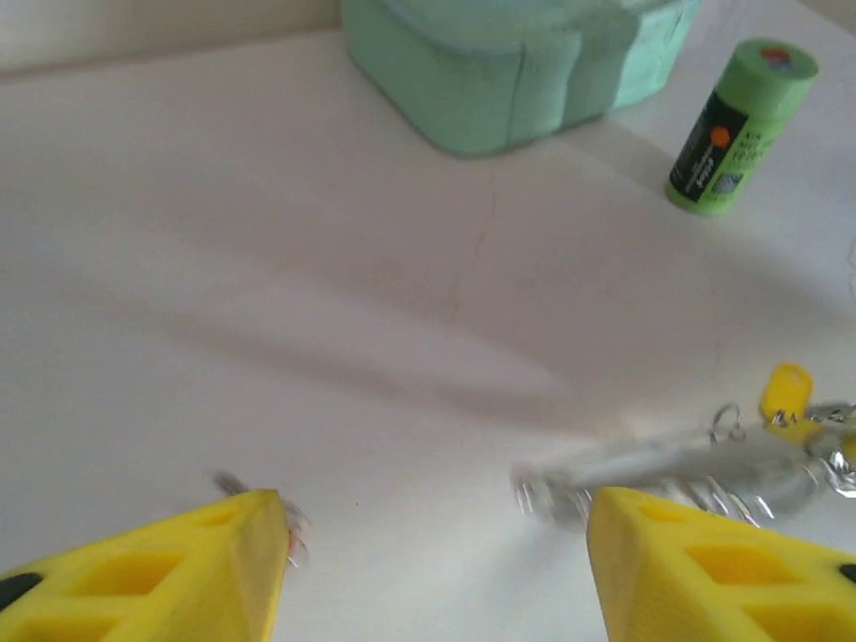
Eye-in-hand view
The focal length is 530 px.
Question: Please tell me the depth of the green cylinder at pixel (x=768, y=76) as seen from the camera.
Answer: 30.7 centimeters, roughly.

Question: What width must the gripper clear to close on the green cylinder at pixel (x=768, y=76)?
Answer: About 4.9 centimeters across.

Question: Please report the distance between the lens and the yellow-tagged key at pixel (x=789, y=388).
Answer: It's roughly 30.8 centimeters from the lens.

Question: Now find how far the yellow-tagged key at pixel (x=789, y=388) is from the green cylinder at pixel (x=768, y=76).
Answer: About 18.5 centimeters.

